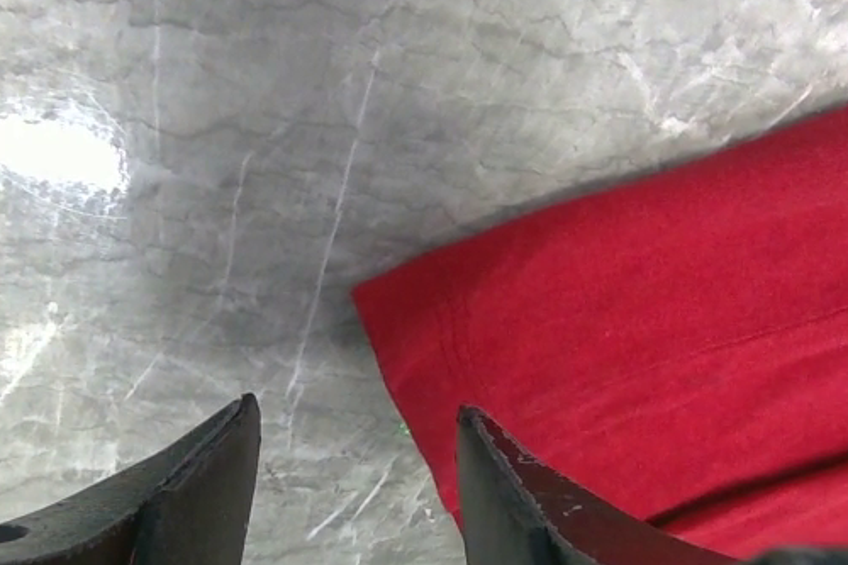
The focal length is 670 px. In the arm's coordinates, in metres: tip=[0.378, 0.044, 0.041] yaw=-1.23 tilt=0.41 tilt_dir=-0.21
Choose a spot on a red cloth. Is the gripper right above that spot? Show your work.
Red cloth: at (696, 335)
Where the gripper would land: (335, 348)
Gap right in the image ≈ 0.104 m
Gap up in the image ≈ -0.005 m
Image right, in the arm's axes = (cos(yaw), sin(yaw)) = (cos(-1.23), sin(-1.23)) = (0.334, -0.942)
Image up, in the arm's axes = (-sin(yaw), cos(yaw)) = (0.942, 0.334)
Move = gap right × image right + gap up × image up = 0.104 × (0.334, -0.942) + (-0.005) × (0.942, 0.334) = (0.030, -0.100) m
New position = tip + move = (0.378, 0.044) + (0.030, -0.100) = (0.408, -0.056) m
Length of the move = √(0.030² + (-0.100)²) = 0.104 m
Lined up (within 0.02 m)? 0.104 ≥ 0.02, so no
